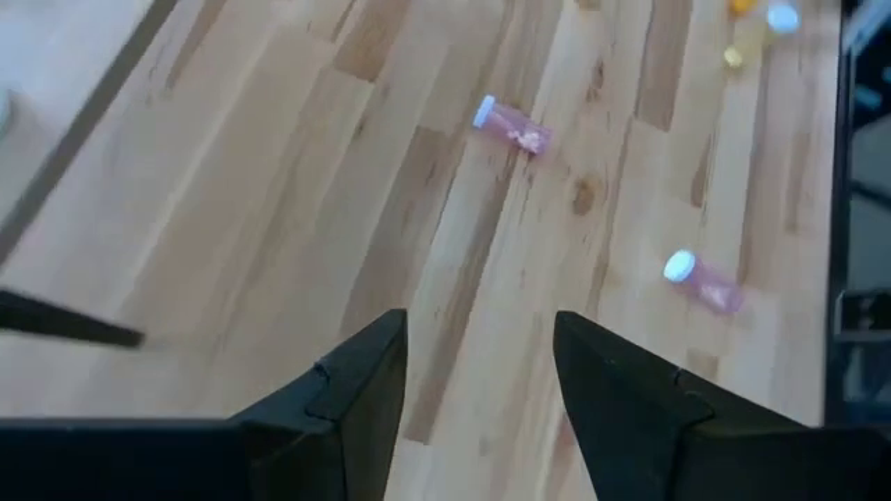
depth to the pink bottle at 503,120: 378 millimeters
Vertical fingertip aim correction toward the pink bottle at 503,120 (wrist cam): Up
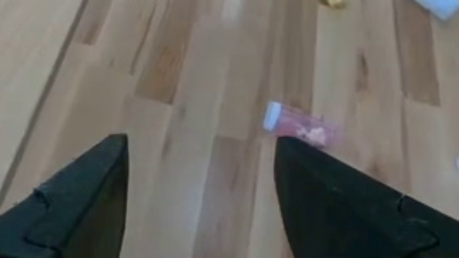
depth to the pink bottle at 287,121: 428 millimeters
